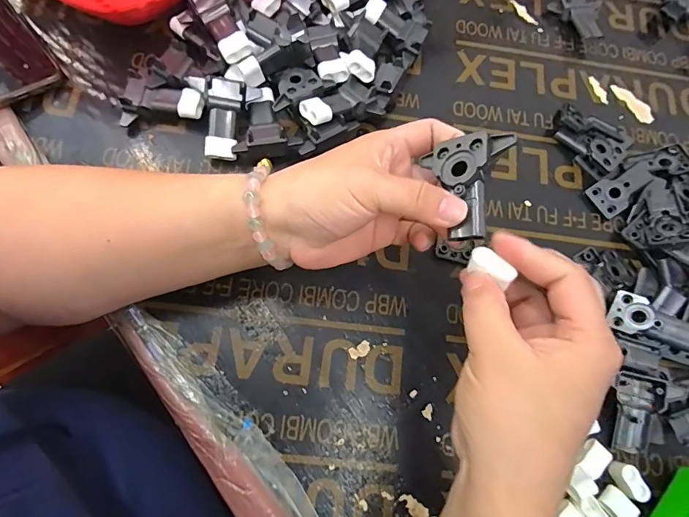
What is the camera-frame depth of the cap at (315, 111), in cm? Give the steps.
Opposite edges: (299, 111), (332, 111)
Physical size across the line of sight ≈ 2.8 cm
Size in pixels = 332 − 299 = 33 px
Focal length ≈ 420 px
Distance = focal length × physical size / size in pixels = 420 × 2.8 / 33 = 35.6 cm
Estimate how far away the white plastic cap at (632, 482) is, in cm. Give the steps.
Opposite edges: (616, 461), (644, 503)
Physical size across the line of sight ≈ 3.8 cm
Size in pixels = √((644 − 616)² + (503 − 461)²) = 50 px
Distance = focal length × physical size / size in pixels = 420 × 3.8 / 50 = 31.9 cm
